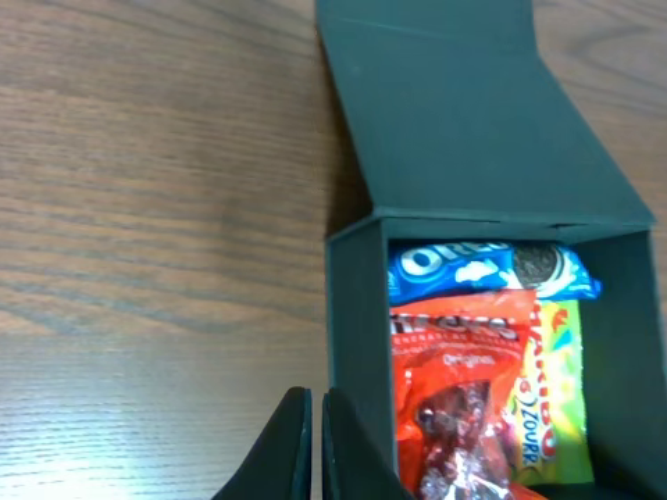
Prompt: Distance of the spot at pixel (143, 311) from the lens in cm? Tell me briefly.
Response: It's roughly 26.2 centimetres from the lens.

Prompt: So is the spot at pixel (644, 343) further from the camera than 50 centimetres, would you say? Return a boolean.
Response: false

Prompt: Is the spot at pixel (184, 60) nearer to the camera than the spot at pixel (602, 281), or the other way round? Tell me briefly.
Response: Should be the spot at pixel (184, 60).

Prompt: Is the spot at pixel (386, 25) farther from the camera than the spot at pixel (99, 431), or is it the other way around? Tell me briefly.
Response: The spot at pixel (386, 25), by depth.

Prompt: How far is the spot at pixel (282, 172) from me, looking through this camera in cm? Tell me briefly.
Response: About 30.3 centimetres.

